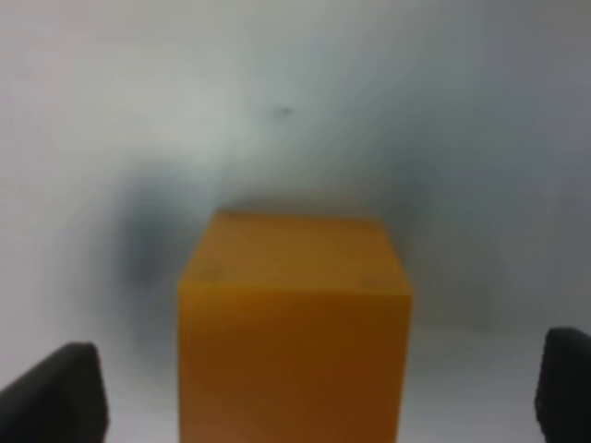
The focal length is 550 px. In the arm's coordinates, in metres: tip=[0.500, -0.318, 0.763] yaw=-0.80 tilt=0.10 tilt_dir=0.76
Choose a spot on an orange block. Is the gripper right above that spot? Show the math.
Orange block: pixel (294, 323)
Where the gripper would land: (315, 367)
Error right in the image ≈ -0.005 m
Error up in the image ≈ 0.020 m
Image right, in the arm's axes = (cos(yaw), sin(yaw)) = (cos(-0.80), sin(-0.80)) = (0.697, -0.717)
Image up, in the arm's axes = (-sin(yaw), cos(yaw)) = (0.717, 0.697)
Move = error right × image right + error up × image up = -0.005 × (0.697, -0.717) + 0.020 × (0.717, 0.697) = (0.011, 0.018) m
Target = tip + move = (0.500, -0.318) + (0.011, 0.018) = (0.511, -0.300) m
Distance to move = √(0.011² + 0.018²) = 0.021 m
Lined up (within 0.02 m)? 0.021 ≥ 0.02, so no
